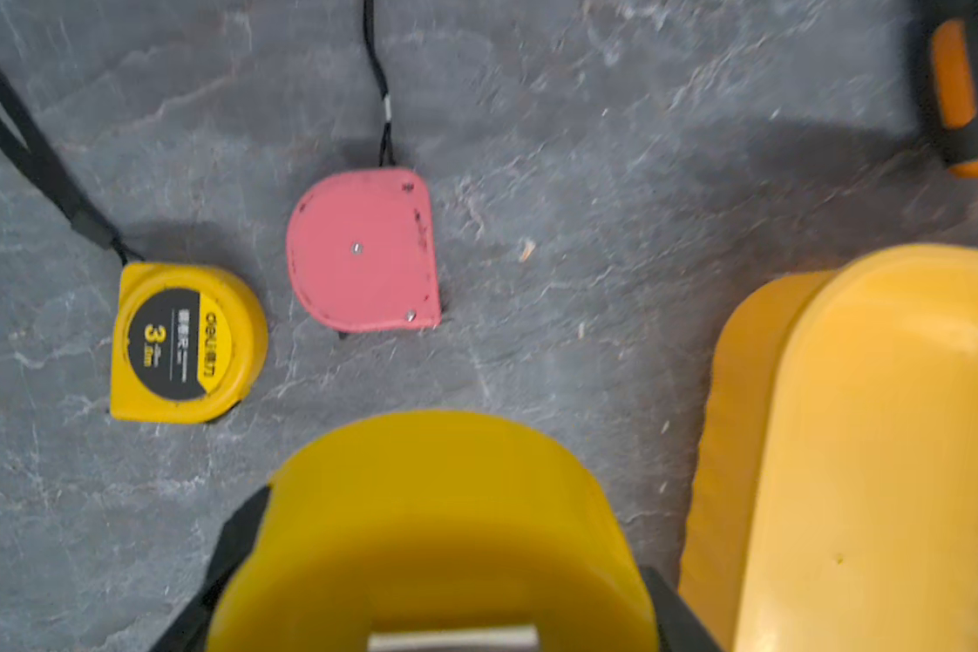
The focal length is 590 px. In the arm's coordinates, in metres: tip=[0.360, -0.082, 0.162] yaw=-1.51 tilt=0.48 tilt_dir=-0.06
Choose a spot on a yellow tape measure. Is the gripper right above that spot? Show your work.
Yellow tape measure: pixel (424, 498)
Spot straight below the gripper: (429, 609)
Gap right in the picture ≈ -0.002 m
Gap up in the picture ≈ 0.026 m
Picture right, in the arm's axes = (cos(yaw), sin(yaw)) = (cos(-1.51), sin(-1.51)) = (0.061, -0.998)
Picture up, in the arm's axes = (-sin(yaw), cos(yaw)) = (0.998, 0.061)
Move = gap right * picture right + gap up * picture up = -0.002 * (0.061, -0.998) + 0.026 * (0.998, 0.061) = (0.026, 0.004) m
Target = tip + move = (0.360, -0.082) + (0.026, 0.004) = (0.386, -0.078) m
Distance to move = sqrt(0.026^2 + 0.004^2) = 0.026 m
Lined up (within 0.02 m)? 0.026 >= 0.02, so no
